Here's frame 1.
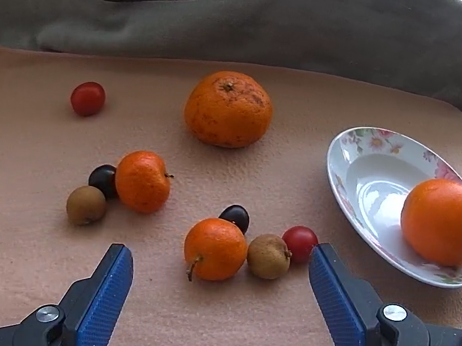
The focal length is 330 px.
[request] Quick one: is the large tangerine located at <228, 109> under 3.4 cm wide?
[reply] No.
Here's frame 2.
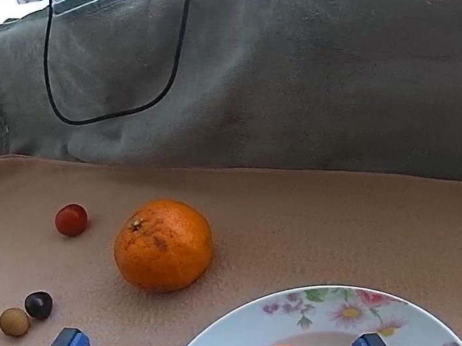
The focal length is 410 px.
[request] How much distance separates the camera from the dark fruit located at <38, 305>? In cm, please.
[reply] 30.7 cm.
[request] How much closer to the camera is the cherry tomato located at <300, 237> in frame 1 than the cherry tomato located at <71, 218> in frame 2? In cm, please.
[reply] 17.1 cm.
